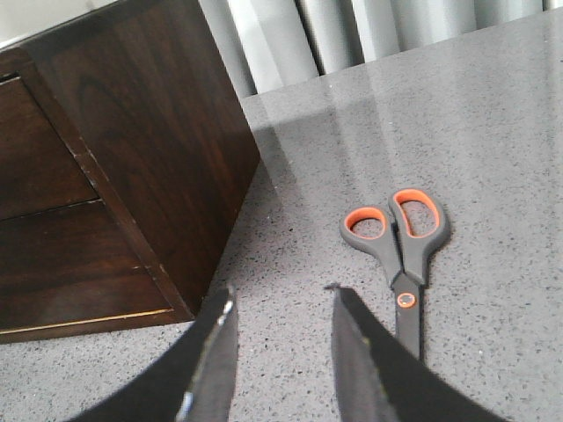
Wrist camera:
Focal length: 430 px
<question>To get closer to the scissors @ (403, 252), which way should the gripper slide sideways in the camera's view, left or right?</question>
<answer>right</answer>
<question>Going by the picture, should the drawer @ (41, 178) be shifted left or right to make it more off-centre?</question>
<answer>left</answer>
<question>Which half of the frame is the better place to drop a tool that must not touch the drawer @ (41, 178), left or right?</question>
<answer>right</answer>
